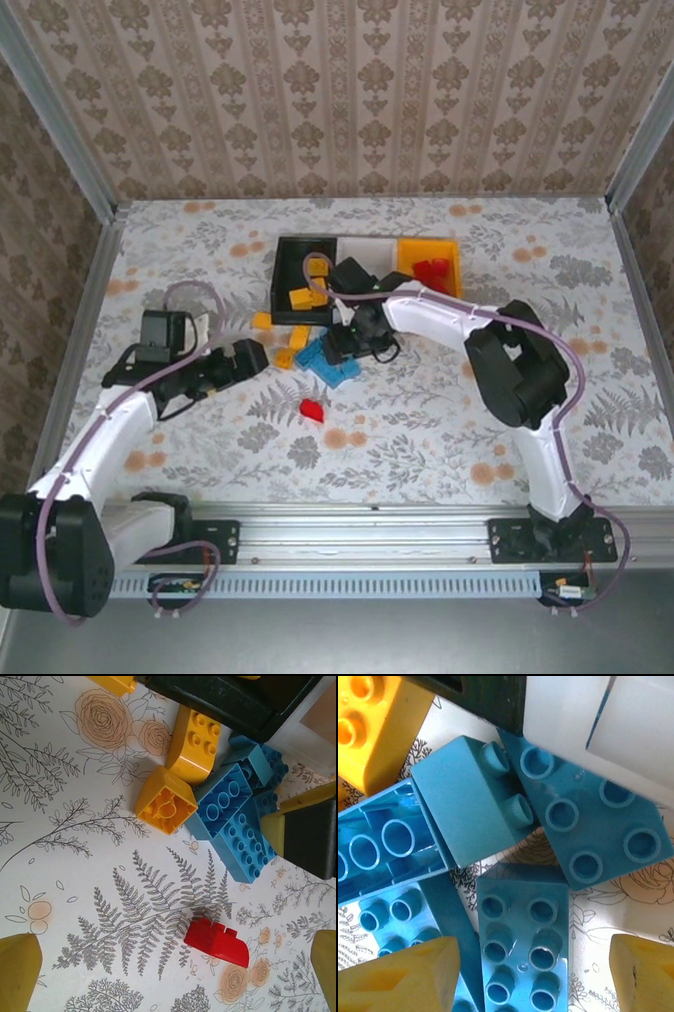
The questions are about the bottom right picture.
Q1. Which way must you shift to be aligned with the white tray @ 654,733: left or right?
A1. right

